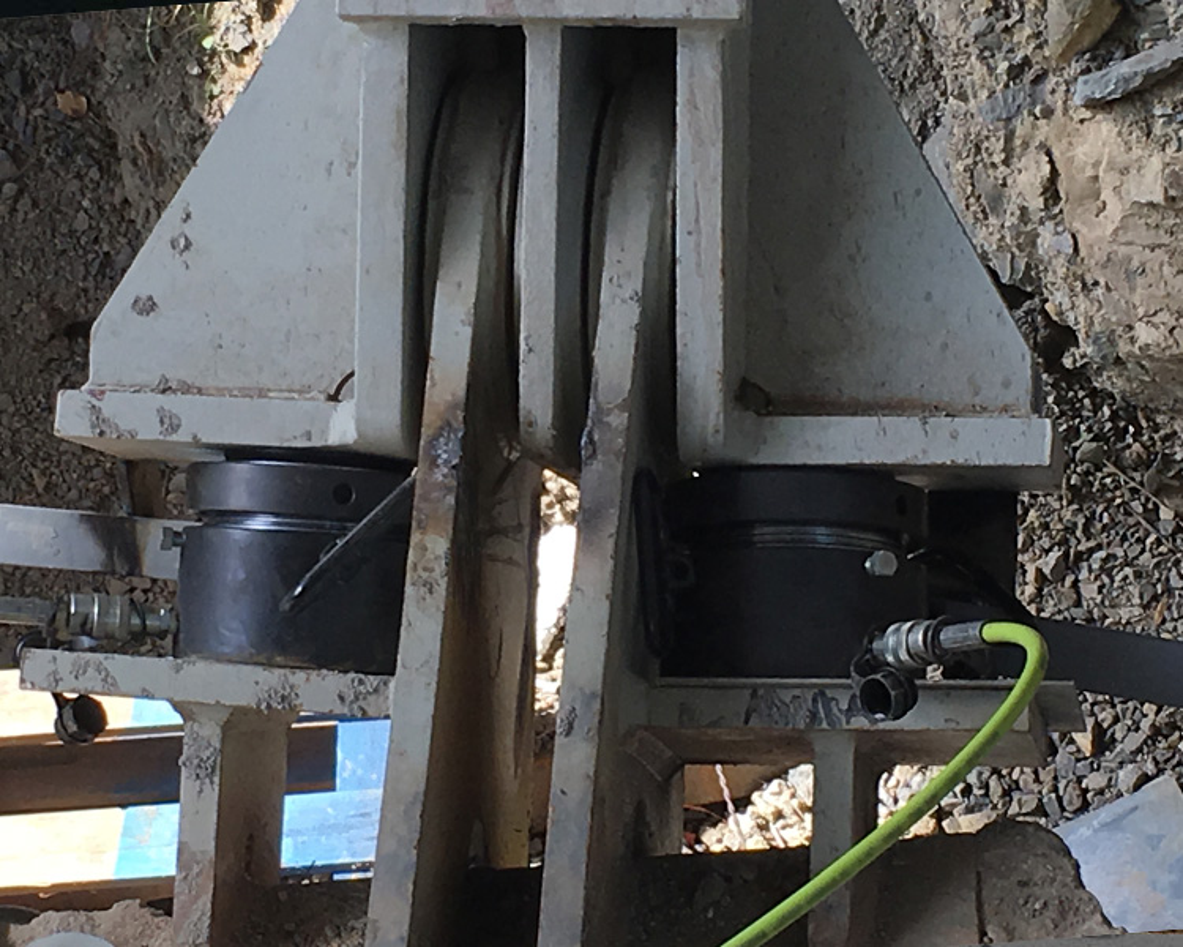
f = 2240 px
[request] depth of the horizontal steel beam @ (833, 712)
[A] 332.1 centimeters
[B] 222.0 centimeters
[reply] [B] 222.0 centimeters
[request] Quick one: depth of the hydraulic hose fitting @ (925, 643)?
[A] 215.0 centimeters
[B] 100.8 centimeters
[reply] [A] 215.0 centimeters
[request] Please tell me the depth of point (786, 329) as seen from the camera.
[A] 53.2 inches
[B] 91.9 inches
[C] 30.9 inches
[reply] [B] 91.9 inches
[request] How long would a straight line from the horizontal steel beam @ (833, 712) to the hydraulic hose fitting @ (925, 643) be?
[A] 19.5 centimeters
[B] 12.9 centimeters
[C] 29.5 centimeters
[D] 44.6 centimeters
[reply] [B] 12.9 centimeters
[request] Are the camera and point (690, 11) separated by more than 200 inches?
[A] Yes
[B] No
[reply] [B] No
